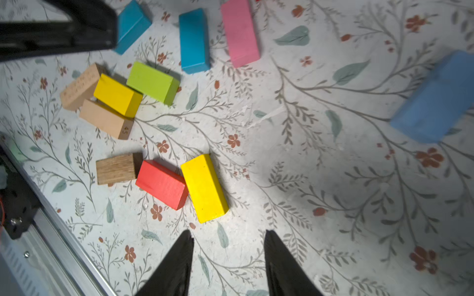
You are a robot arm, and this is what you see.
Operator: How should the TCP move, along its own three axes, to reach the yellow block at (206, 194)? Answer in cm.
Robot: Left: 2.5 centimeters, down: 2.9 centimeters and forward: 6.7 centimeters
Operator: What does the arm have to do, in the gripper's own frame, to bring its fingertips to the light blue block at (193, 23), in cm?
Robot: Left: 4.2 centimeters, up: 11.9 centimeters and forward: 15.7 centimeters
